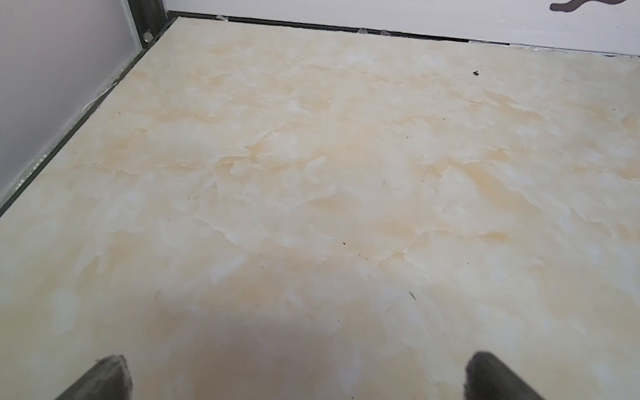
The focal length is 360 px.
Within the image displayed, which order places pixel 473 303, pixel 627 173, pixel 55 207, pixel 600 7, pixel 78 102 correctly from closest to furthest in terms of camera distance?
pixel 473 303, pixel 55 207, pixel 627 173, pixel 78 102, pixel 600 7

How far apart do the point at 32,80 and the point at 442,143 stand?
13.83 inches

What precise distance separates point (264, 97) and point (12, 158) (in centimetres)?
21.7

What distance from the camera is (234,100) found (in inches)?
11.98

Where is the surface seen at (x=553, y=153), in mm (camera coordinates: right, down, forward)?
(173, -34, 280)

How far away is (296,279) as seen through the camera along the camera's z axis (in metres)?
0.206

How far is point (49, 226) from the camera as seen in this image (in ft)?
0.710

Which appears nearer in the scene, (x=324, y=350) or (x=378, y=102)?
(x=324, y=350)

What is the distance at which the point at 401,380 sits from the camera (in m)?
0.178

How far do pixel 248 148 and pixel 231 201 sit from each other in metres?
0.050

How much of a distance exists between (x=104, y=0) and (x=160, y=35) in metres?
0.065

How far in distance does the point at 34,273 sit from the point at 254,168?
145mm

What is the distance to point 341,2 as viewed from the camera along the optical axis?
15.92 inches

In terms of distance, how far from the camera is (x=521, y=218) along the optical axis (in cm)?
24.1

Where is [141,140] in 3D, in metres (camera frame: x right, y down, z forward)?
(-0.141, -0.045, 0.268)

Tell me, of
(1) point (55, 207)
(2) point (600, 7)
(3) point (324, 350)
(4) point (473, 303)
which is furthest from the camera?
(2) point (600, 7)

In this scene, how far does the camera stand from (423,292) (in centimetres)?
20.6

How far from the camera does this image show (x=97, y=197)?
0.232 metres

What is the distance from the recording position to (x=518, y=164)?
0.271 metres

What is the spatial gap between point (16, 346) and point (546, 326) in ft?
0.884

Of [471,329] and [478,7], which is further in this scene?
[478,7]

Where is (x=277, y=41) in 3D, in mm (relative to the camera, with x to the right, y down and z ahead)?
(-47, -160, 370)

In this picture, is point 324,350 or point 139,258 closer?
point 324,350
